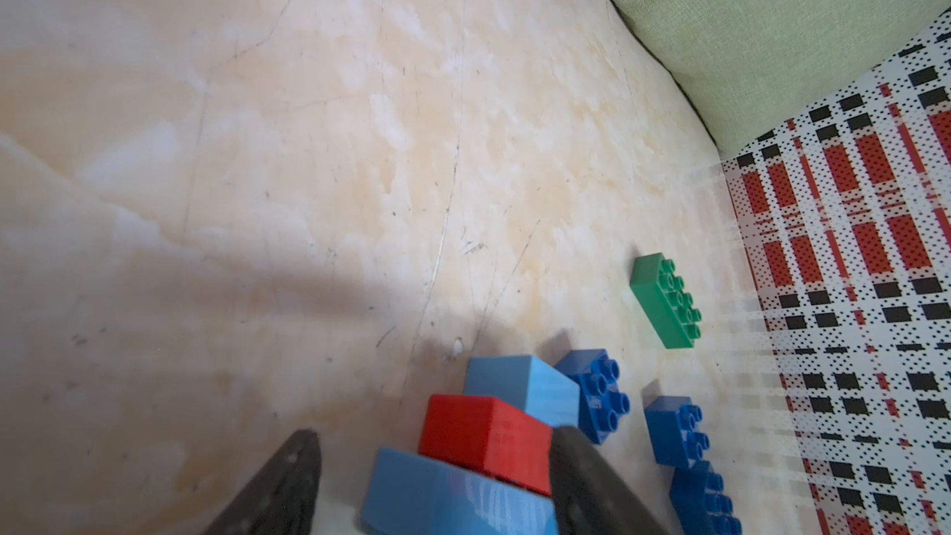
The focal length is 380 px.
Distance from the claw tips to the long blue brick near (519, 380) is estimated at 0.051 m.
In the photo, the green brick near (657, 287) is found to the right of the gripper.
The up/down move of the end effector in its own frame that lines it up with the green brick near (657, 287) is 0.063 m down.
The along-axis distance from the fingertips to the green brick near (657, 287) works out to 0.159 m.
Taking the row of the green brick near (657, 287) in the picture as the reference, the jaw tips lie below it.
